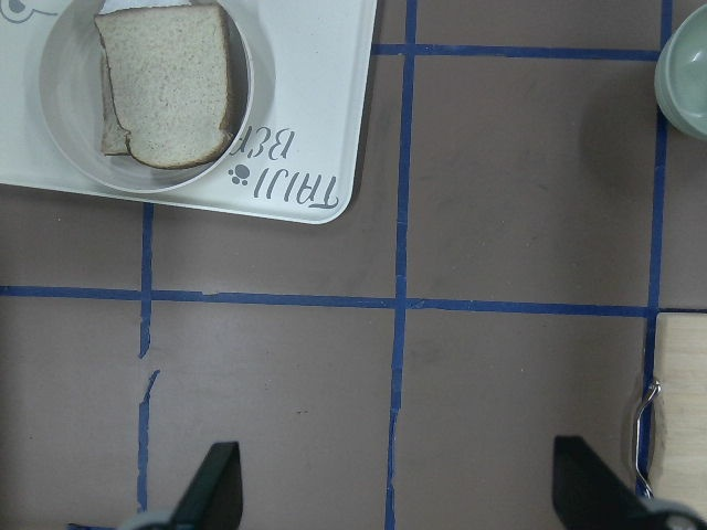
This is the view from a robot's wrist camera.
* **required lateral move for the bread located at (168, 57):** left
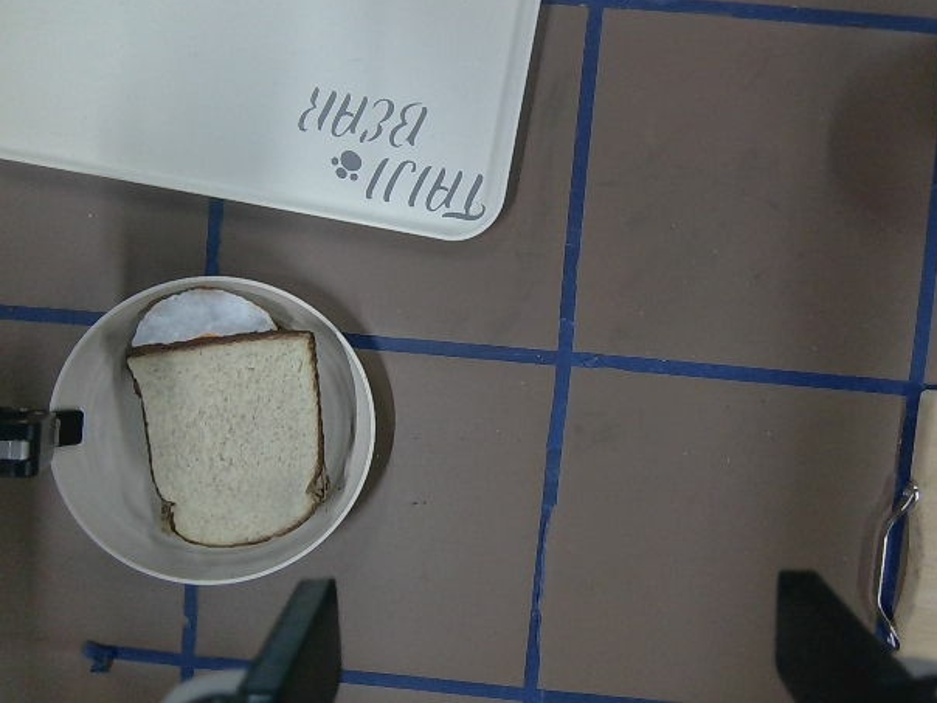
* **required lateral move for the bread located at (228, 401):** left
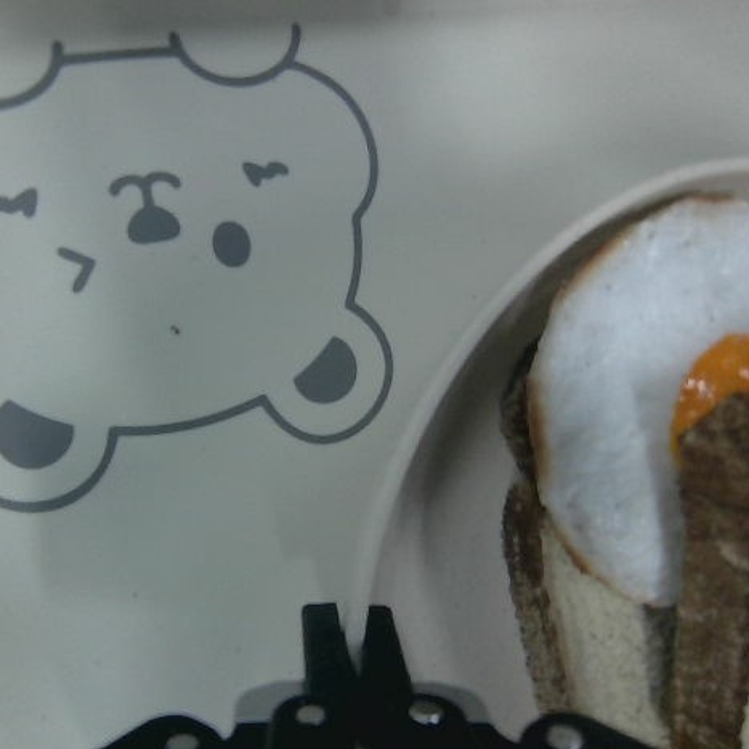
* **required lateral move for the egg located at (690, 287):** right
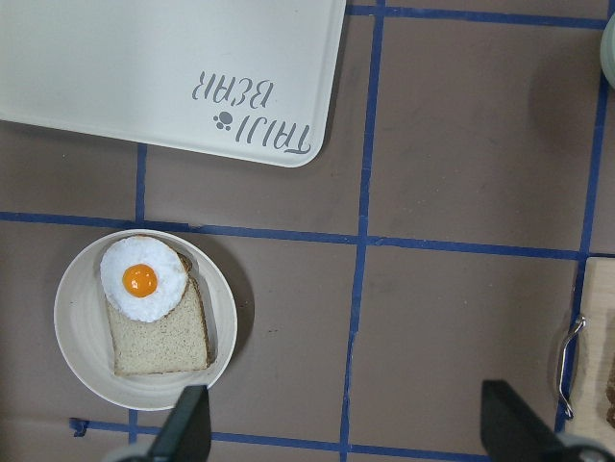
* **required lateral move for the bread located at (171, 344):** left
